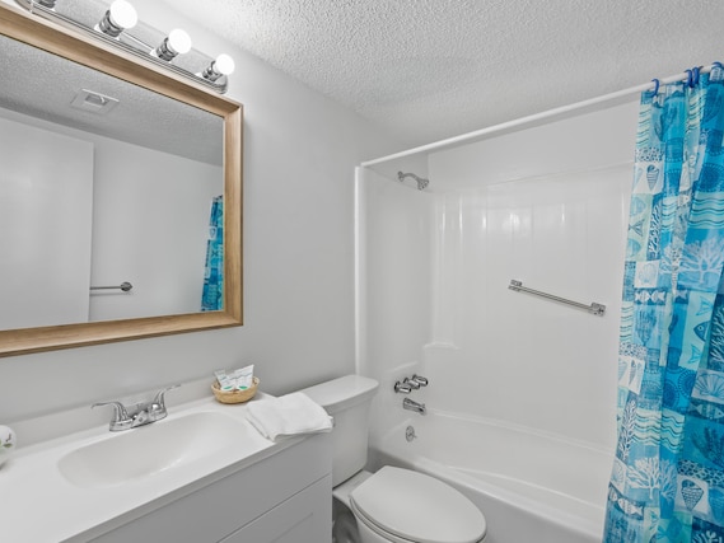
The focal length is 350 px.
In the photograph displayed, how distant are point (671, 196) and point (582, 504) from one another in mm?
1632

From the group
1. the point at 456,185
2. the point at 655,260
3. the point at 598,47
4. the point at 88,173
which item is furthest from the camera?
the point at 456,185

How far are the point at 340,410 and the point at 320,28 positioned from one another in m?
1.54

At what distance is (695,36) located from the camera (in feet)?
4.74

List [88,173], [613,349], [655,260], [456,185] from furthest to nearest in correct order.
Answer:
[456,185] > [613,349] > [655,260] > [88,173]

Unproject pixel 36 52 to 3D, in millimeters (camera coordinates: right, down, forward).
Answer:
(-902, -605, 913)

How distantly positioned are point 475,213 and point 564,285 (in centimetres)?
74

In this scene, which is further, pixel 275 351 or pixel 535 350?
pixel 535 350

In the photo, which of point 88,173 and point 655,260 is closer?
point 88,173

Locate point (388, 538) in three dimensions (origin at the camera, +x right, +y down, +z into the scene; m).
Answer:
(0.09, 0.97, 1.27)

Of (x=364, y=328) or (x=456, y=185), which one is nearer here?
(x=364, y=328)

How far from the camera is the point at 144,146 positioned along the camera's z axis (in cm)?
115

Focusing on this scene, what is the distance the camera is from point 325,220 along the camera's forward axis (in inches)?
70.4

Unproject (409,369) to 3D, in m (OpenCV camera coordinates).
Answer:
(0.32, 0.68, 2.42)

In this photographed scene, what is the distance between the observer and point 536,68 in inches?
64.3

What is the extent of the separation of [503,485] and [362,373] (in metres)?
1.05

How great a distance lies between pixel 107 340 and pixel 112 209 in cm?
41

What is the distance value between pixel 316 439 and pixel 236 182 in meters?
0.99

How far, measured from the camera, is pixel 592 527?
135 cm

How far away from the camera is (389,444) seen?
79.7 inches

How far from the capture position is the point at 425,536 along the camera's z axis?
49.0 inches

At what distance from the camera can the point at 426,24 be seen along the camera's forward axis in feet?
4.32

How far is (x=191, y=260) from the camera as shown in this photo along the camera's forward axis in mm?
1259
